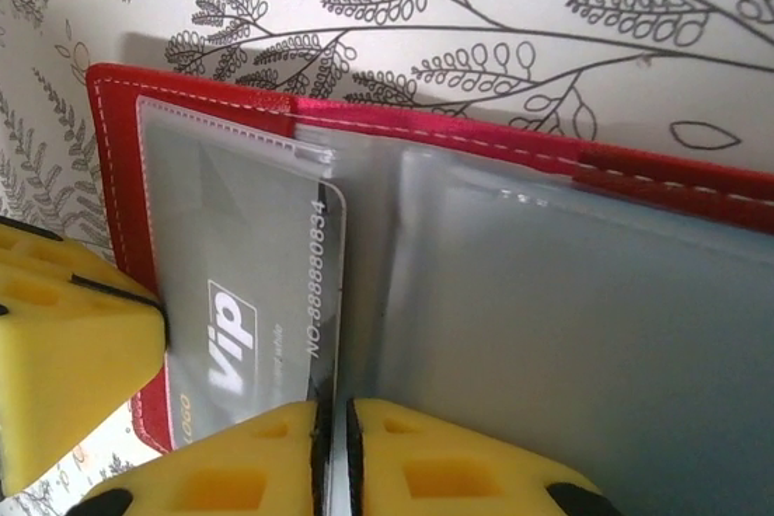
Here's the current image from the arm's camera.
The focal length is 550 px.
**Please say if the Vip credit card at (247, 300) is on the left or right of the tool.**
Left

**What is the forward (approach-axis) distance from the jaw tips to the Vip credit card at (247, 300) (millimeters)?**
15 mm

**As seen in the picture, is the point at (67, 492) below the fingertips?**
Yes

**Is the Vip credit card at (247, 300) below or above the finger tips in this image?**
Above

